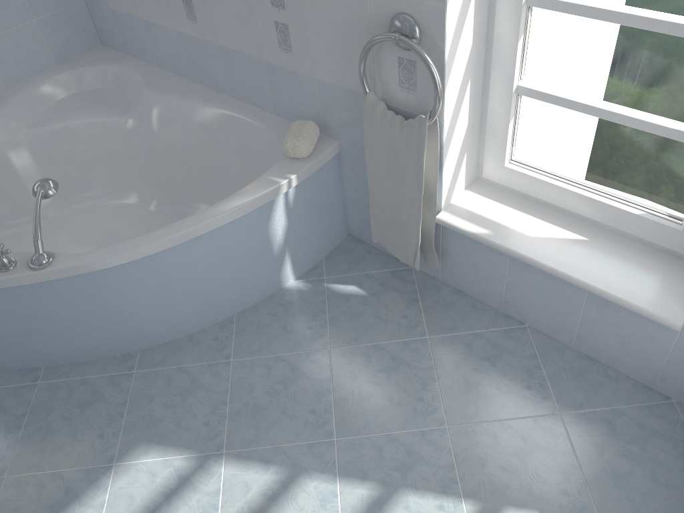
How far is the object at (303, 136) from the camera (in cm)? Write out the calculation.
Endpoints: (300, 119), (300, 158)
Real size ≈ 13.5 cm
Size in pixels = 158 - 119 = 39 px
Focal length ≈ 590 px
Depth = focal length · real size / size in pixels = 590 · 13.5 / 39 = 204.2 cm
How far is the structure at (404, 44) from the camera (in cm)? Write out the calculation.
Endpoints: (400, 13), (429, 123)
Real size ≈ 32.1 cm
Size in pixels = √((429 - 400)² + (123 - 13)²) = 114 px
Depth = focal length · real size / size in pixels = 590 · 32.1 / 114 = 166.1 cm
